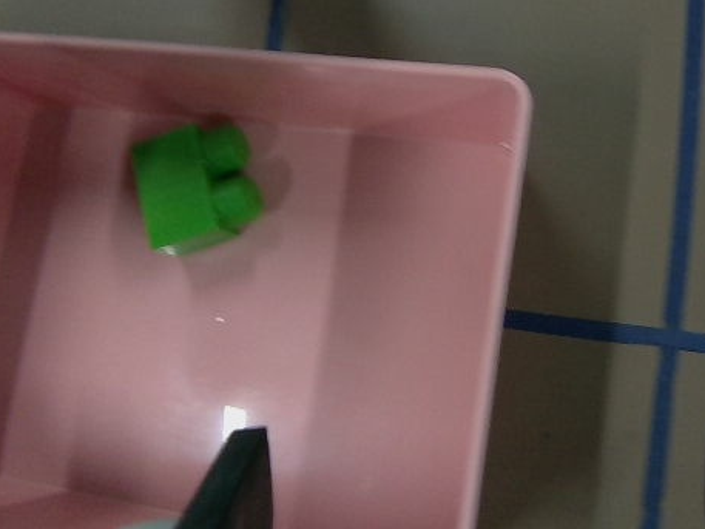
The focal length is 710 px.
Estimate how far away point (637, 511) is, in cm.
35.4
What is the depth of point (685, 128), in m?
0.382
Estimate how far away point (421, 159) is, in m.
0.401
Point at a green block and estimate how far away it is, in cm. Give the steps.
Pixel: (193, 192)
Endpoints: (182, 128), (212, 243)
Apparent size = √((212 − 182)² + (243 − 128)²) = 119 px
True size ≈ 6.6 cm
Distance from the camera = focal length × true size ÷ apparent size = 710 × 6.6 ÷ 119 = 39.4 cm
